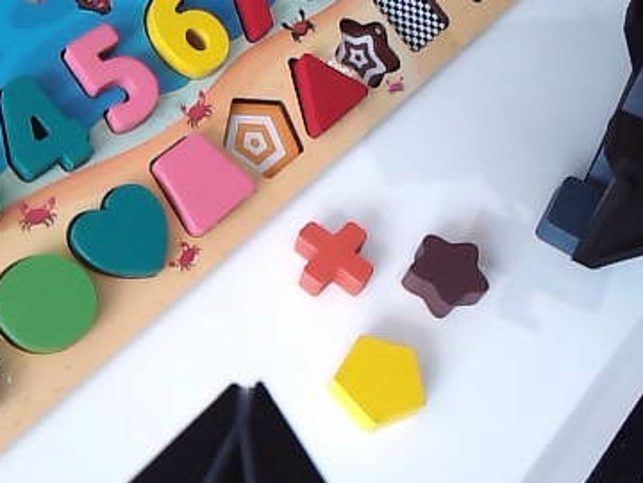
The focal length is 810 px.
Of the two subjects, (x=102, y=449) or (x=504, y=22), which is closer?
(x=102, y=449)

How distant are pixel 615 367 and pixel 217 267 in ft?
0.589

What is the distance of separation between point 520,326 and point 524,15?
0.637 ft

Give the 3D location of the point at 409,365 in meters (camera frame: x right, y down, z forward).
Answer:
(0.035, 0.050, 0.324)

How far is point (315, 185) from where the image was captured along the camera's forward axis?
36.4 centimetres

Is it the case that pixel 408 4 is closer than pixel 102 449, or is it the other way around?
pixel 102 449

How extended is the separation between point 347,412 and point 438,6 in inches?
8.87

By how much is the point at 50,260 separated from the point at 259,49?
0.498ft

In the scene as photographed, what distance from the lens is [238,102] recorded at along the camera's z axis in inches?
14.95

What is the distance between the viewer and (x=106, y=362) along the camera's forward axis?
0.301m

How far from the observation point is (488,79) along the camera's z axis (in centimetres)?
42.4

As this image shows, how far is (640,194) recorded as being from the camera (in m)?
0.297

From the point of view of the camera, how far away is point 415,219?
36.6cm

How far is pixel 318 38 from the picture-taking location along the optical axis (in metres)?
0.403

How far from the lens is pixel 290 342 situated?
32.2cm

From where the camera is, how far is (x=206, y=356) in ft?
1.015

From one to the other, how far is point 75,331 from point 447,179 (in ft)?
0.598

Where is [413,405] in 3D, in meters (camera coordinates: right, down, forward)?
(0.036, 0.064, 0.315)

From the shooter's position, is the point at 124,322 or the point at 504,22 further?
the point at 504,22

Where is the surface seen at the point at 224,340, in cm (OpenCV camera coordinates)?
(-3.8, 3.9, 31.6)

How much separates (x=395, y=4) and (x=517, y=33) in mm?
73
